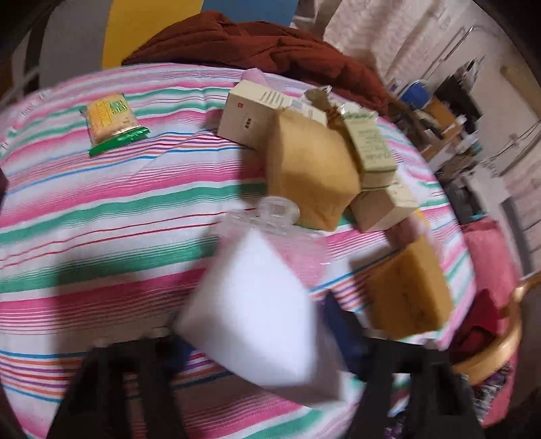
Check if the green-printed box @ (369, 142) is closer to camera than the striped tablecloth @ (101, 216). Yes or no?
no

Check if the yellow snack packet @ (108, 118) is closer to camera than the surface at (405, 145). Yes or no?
yes

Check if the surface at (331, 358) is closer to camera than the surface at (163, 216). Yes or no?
yes

